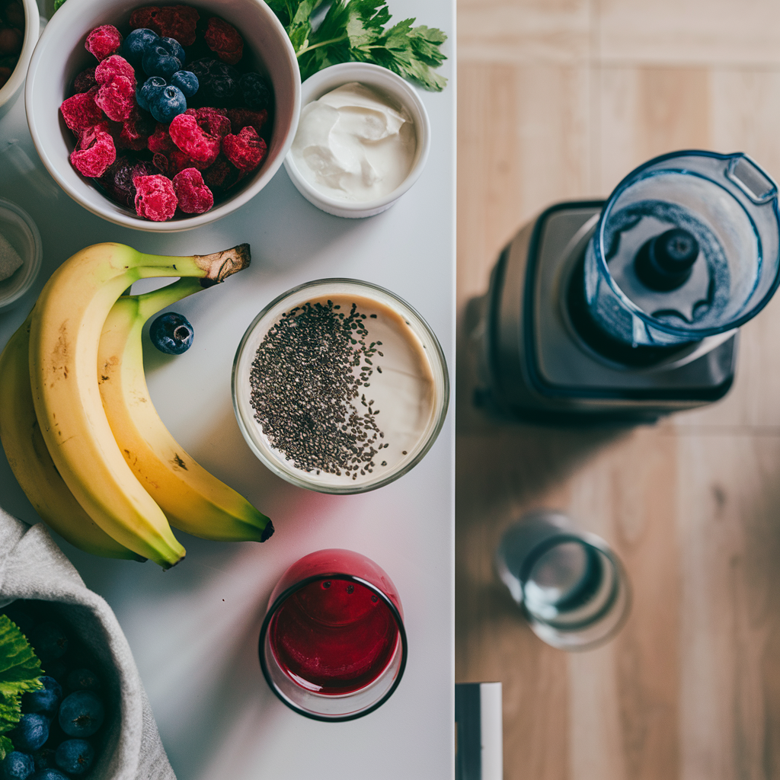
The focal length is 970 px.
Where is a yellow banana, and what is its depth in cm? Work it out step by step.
Location: (78, 386)
Opposite edges: (102, 246), (114, 538)
Span in pixels = sqrt((114 - 102)^2 + (538 - 246)^2) = 292 px
Actual span ≈ 13.4 cm
Distance = focal length * actual span / span in pixels = 970 * 13.4 / 292 = 44.5 cm
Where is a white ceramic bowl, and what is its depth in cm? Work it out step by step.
Location: (395, 95)
Opposite edges: (347, 215), (377, 65)
Span in pixels = sqrt((377 - 347)^2 + (215 - 65)^2) = 153 px
Actual span ≈ 7.4 cm
Distance = focal length * actual span / span in pixels = 970 * 7.4 / 153 = 46.9 cm
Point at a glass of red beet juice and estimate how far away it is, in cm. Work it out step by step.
Location: (333, 636)
Opposite edges: (330, 720), (337, 550)
Span in pixels = sqrt((337 - 330)^2 + (720 - 550)^2) = 170 px
Actual span ≈ 8.4 cm
Distance = focal length * actual span / span in pixels = 970 * 8.4 / 170 = 47.9 cm
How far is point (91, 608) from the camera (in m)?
0.439
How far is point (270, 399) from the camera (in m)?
0.479
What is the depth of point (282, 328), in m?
0.481
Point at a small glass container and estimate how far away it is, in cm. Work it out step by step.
Location: (379, 397)
Opposite edges: (250, 445), (436, 343)
Span in pixels = sqrt((436 - 250)^2 + (445 - 343)^2) = 212 px
Actual span ≈ 10.5 cm
Distance = focal length * actual span / span in pixels = 970 * 10.5 / 212 = 48.0 cm
